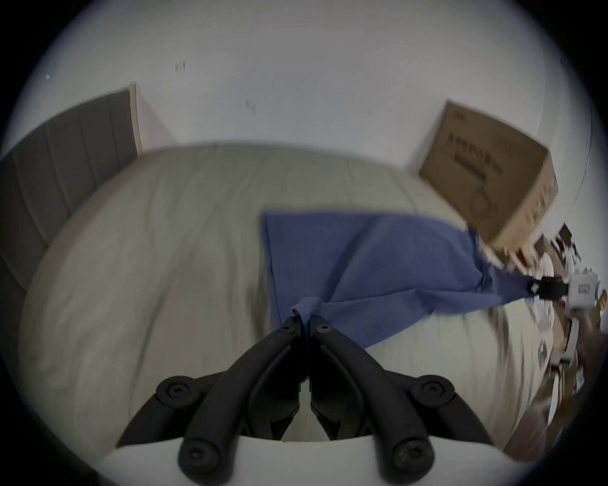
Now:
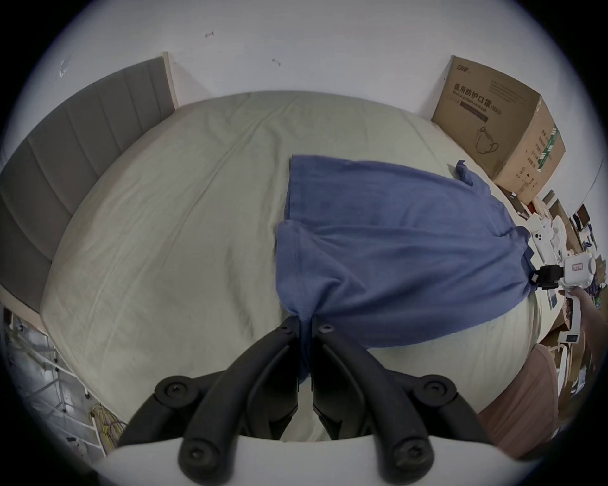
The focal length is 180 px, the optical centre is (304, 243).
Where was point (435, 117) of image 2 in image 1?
[424, 170]
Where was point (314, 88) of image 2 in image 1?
[290, 136]
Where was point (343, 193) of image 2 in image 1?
hidden
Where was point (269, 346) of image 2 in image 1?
on the gripper
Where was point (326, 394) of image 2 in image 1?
on the gripper
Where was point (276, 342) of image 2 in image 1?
on the gripper
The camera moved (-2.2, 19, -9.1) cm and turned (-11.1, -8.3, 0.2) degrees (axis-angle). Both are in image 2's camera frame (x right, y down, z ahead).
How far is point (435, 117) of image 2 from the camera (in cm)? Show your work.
In image 1: (424, 170)
Lens distortion: too large to triangulate
Depth ≈ 70.3 cm
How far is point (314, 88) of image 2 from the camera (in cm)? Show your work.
In image 1: (290, 136)
Lens distortion: too large to triangulate
Depth ≈ 68.9 cm
